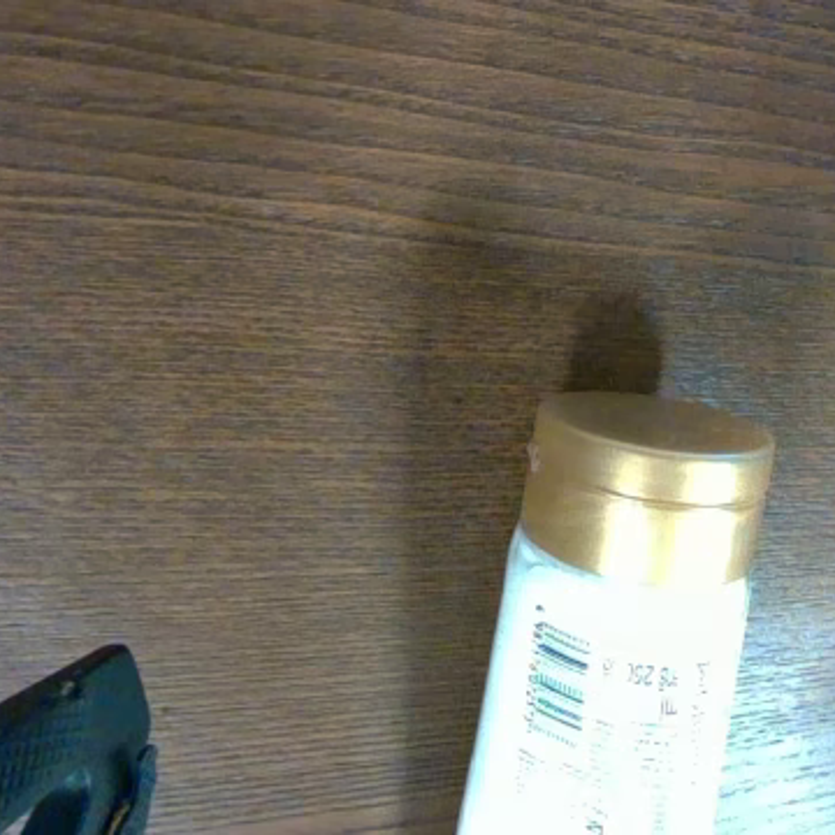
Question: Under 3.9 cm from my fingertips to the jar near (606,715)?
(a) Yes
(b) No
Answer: b

